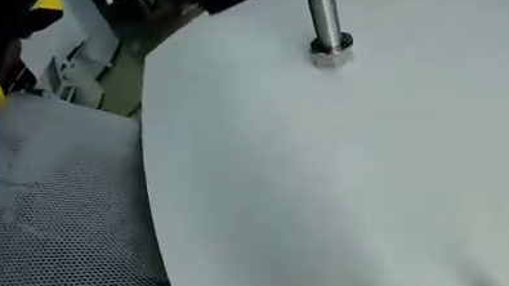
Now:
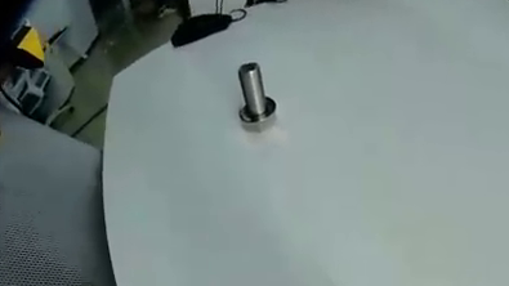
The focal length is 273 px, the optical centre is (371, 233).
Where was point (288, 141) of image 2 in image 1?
[371, 74]
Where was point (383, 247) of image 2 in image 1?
[507, 186]
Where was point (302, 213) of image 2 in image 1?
[405, 148]
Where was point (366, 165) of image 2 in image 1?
[469, 97]
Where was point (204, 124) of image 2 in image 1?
[263, 69]
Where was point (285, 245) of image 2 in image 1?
[389, 186]
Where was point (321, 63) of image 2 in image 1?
[388, 5]
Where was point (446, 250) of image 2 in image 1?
out of view
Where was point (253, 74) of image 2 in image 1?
[326, 0]
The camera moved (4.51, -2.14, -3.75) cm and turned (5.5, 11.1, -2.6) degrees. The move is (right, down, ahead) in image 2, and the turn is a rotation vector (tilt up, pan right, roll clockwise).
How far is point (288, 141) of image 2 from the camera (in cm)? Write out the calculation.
Match in image 1: (371, 74)
Lens distortion: too large to triangulate
Depth by eye ≈ 23.2 cm
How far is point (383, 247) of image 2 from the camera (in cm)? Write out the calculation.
Match in image 1: (507, 186)
Lens distortion: too large to triangulate
Depth by eye ≈ 20.6 cm
